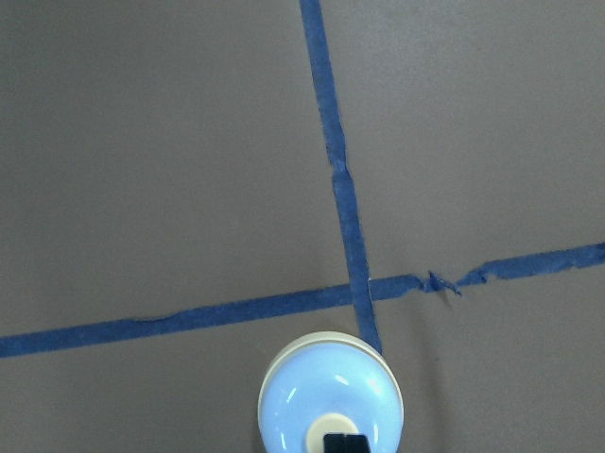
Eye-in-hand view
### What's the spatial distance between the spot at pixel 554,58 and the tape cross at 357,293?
15.2 centimetres

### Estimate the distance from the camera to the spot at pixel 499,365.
20.7 centimetres

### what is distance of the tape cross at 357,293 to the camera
21.0 centimetres

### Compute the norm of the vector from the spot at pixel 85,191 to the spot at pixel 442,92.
18.3 centimetres

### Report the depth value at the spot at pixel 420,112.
21.5 centimetres

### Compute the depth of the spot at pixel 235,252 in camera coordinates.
21.3 centimetres

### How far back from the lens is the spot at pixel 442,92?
21.6 centimetres

